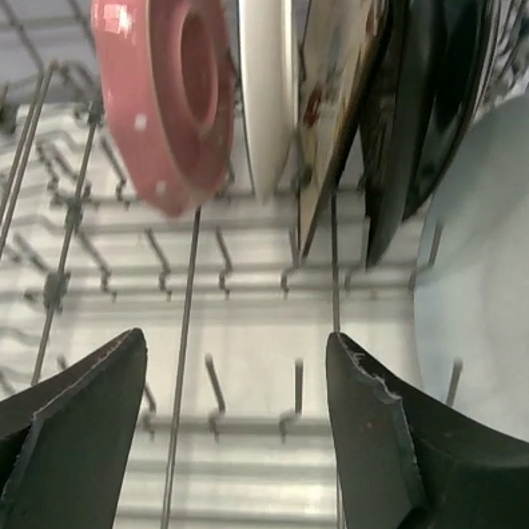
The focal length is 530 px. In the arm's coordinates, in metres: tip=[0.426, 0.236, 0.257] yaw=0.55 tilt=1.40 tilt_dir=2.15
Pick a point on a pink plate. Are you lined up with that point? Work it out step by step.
Pink plate: at (164, 67)
Spot straight below the gripper: (306, 480)
Error right in the picture ≈ -0.056 m
Error up in the picture ≈ 0.193 m
Picture right, in the arm's axes = (cos(yaw), sin(yaw)) = (cos(0.55), sin(0.55)) = (0.853, 0.523)
Picture up, in the arm's axes = (-sin(yaw), cos(yaw)) = (-0.523, 0.853)
Move = error right × picture right + error up × picture up = -0.056 × (0.853, 0.523) + 0.193 × (-0.523, 0.853) = (-0.149, 0.135) m
Goal = tip + move = (0.426, 0.236) + (-0.149, 0.135) = (0.277, 0.371) m
Length of the move = √((-0.149)² + 0.135²) = 0.201 m
Lined up (within 0.02 m)? 0.201 ≥ 0.02, so no
